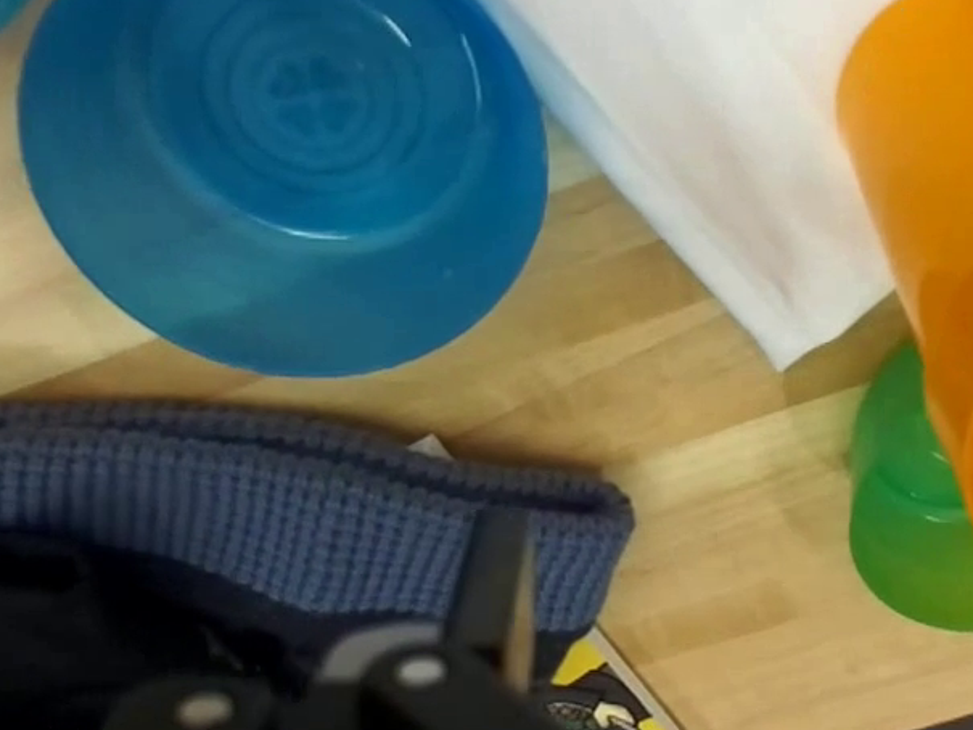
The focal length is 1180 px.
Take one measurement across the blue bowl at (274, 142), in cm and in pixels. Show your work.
Actual span ≈ 12.0 cm
Opposite edges: (20, 143), (546, 143)
Span in the image = 546 - 20 = 526 px
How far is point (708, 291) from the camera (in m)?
0.357
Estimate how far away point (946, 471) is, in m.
0.411
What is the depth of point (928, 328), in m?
0.227
